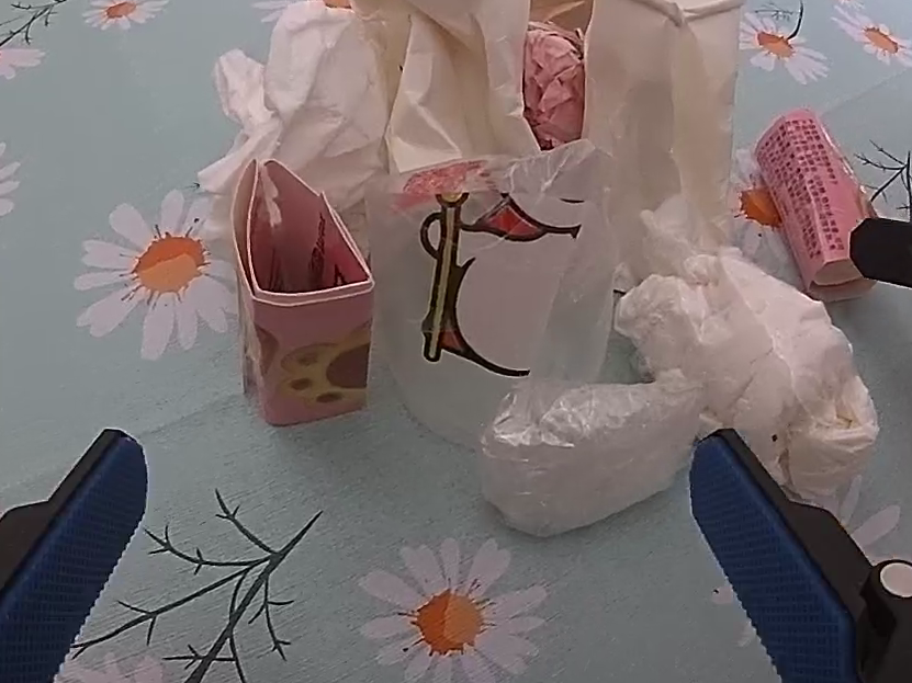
> Sliding the open pink carton seen at (301, 325) straight sideways out of the frame, which way is the shorter trip, left or right?
left
> Which way must the camera pan, left or right, for the open pink carton seen at (301, 325) to arrive at the middle of the frame?
left
